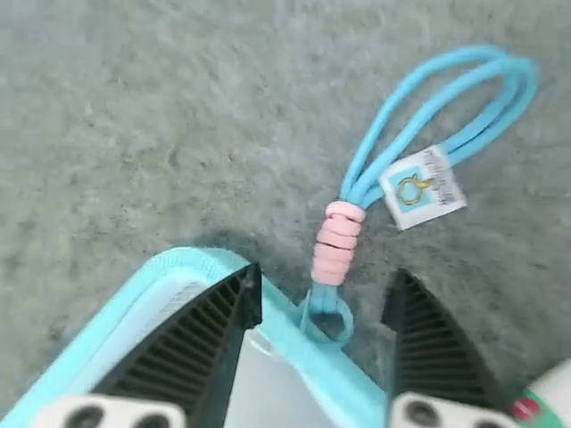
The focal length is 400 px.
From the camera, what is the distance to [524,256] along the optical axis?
169mm

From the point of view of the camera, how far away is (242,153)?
175 millimetres

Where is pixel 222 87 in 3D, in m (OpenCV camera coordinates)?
(-0.032, -0.056, 0.178)

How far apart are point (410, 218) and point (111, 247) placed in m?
0.127

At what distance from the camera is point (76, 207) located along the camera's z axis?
0.567ft

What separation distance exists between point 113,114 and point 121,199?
0.124ft

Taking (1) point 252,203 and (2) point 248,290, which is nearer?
(2) point 248,290

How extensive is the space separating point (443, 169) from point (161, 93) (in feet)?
0.415

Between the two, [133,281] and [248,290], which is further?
[133,281]

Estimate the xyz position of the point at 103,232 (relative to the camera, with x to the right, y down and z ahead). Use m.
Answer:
(-0.082, 0.008, 0.172)

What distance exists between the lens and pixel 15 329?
0.168 metres

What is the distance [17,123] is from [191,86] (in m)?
0.078

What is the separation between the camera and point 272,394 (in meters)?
0.164

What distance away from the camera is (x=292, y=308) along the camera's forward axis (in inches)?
6.13

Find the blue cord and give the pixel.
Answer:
[516,69]

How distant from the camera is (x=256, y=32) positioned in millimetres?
181

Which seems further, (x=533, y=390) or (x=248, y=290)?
(x=533, y=390)

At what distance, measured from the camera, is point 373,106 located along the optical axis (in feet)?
0.579
